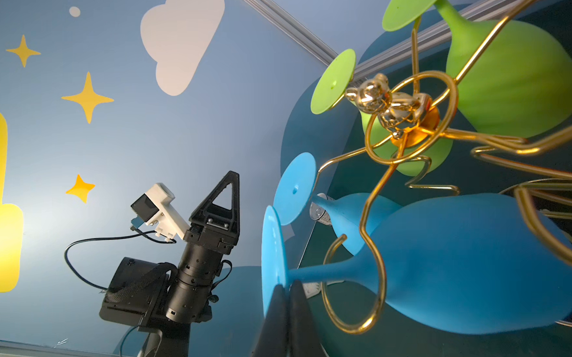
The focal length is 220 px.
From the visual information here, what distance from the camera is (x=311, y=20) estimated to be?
63.2 centimetres

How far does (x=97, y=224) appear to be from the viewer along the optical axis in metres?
0.564

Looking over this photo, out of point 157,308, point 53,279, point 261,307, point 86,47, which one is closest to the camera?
point 157,308

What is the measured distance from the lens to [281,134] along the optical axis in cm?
72.0

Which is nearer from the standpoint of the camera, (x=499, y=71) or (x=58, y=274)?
(x=499, y=71)

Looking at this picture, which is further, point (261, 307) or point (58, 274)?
point (261, 307)

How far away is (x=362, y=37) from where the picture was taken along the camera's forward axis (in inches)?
23.74

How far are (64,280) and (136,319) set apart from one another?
1.442 feet

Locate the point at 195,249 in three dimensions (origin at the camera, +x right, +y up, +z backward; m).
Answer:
(-0.127, -0.091, -0.309)

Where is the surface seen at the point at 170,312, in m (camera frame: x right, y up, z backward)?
(-0.157, -0.171, -0.306)

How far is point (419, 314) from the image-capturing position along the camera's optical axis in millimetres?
122

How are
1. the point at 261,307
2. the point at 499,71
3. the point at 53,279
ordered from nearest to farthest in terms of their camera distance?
the point at 499,71 → the point at 53,279 → the point at 261,307

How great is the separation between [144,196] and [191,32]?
0.497m

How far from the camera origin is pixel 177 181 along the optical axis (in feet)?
2.036

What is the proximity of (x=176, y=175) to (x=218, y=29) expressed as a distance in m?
0.411

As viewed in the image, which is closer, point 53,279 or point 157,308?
point 157,308

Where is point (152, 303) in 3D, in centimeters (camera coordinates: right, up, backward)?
(-18.0, -15.7, -30.0)

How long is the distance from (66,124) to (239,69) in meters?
0.451

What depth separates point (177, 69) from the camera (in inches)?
23.19

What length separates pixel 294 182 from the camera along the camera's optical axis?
237 mm

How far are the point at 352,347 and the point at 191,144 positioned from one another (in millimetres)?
600

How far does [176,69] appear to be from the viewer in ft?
1.927

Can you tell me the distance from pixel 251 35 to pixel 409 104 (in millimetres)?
651
